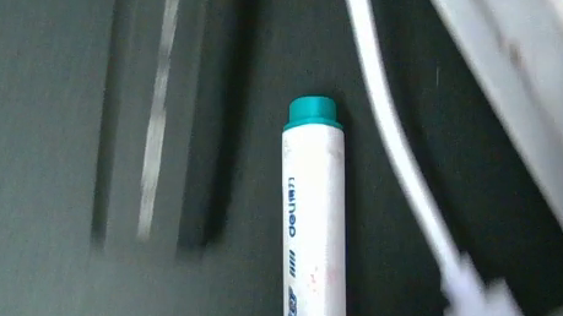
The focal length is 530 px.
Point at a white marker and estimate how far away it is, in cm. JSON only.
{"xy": [312, 137], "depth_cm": 10.8}
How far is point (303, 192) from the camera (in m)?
0.107
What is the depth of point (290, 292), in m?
0.107
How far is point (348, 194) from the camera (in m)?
0.120
